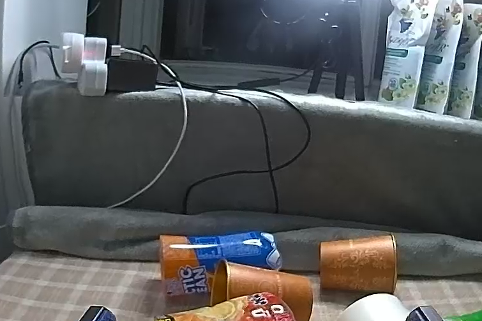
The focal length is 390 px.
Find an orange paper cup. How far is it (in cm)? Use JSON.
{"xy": [351, 263], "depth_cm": 41.9}
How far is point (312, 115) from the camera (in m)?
0.467
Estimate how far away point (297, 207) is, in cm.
50.7
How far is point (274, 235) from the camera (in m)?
0.471
